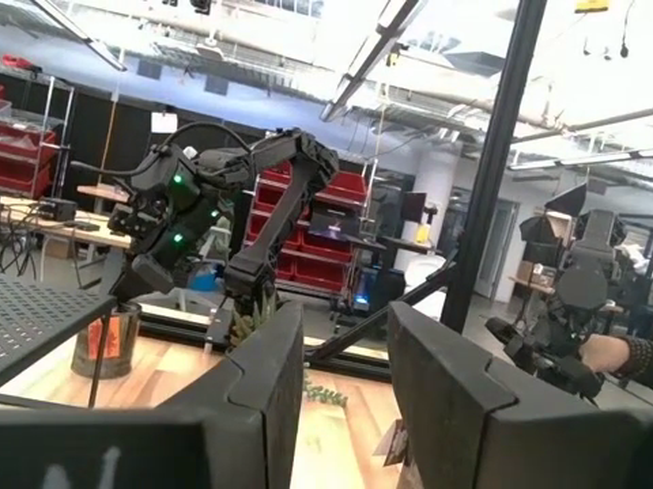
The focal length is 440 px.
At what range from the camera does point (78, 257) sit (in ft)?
10.406

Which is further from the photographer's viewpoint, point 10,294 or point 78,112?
point 78,112

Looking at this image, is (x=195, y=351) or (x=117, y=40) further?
(x=117, y=40)

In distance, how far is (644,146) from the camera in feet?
14.977

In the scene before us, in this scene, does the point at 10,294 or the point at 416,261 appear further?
the point at 416,261

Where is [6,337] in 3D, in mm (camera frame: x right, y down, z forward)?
(-237, 69, 313)

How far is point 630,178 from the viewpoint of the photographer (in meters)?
4.703

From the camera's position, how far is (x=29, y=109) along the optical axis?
386.4cm

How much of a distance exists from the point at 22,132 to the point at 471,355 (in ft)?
15.151

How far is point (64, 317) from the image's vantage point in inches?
15.00

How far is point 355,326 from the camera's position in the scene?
2.643ft

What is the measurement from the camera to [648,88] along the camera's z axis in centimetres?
380.1

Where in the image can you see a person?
[606,355]

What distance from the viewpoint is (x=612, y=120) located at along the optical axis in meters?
4.175

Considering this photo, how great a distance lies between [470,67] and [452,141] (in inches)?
37.80

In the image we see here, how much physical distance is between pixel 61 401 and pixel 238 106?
186.76 inches

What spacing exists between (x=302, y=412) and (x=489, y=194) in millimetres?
482

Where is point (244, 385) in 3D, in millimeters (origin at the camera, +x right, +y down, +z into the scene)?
(-12, 21, 64)
